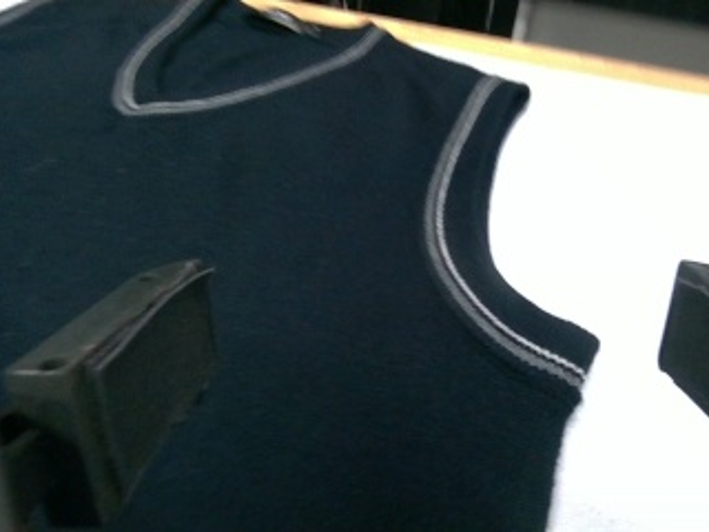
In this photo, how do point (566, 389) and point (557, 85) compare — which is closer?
point (566, 389)

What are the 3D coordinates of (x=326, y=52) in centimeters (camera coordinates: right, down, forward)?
(-1.8, -14.8, 33.5)

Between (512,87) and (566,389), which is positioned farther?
(512,87)

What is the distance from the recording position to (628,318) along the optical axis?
0.562 ft

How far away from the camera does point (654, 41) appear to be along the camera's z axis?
1308 mm

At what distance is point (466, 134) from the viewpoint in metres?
0.260

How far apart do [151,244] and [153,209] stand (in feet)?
0.073

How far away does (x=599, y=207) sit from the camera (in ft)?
0.713

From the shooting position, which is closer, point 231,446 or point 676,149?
point 231,446

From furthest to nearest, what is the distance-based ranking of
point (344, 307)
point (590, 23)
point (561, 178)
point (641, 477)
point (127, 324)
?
point (590, 23) → point (561, 178) → point (344, 307) → point (641, 477) → point (127, 324)

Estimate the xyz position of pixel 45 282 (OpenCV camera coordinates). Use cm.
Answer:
(-11.2, 0.6, 18.5)

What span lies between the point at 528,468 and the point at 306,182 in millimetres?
154

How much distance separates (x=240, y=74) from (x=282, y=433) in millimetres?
246

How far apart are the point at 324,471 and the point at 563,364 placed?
0.086m

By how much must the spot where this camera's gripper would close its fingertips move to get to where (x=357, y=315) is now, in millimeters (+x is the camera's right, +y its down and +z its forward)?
(-17, 11, 63)

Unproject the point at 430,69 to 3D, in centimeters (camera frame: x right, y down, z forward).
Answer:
(5.1, -12.9, 31.3)

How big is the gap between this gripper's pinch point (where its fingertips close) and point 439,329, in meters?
0.061

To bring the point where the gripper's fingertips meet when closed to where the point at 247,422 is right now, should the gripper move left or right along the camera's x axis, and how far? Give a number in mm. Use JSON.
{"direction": "left", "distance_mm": 50}

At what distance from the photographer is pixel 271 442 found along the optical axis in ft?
0.460

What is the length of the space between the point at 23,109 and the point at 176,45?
11.4 centimetres

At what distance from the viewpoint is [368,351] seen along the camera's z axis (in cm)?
16.3

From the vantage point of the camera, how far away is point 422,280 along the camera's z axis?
18.5 cm

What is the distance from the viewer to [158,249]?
0.198 meters

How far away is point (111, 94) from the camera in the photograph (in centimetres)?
29.1

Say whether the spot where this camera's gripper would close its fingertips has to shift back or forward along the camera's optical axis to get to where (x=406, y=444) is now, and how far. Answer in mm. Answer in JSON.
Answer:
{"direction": "forward", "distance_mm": 28}

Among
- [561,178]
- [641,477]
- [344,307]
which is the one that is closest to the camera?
[641,477]
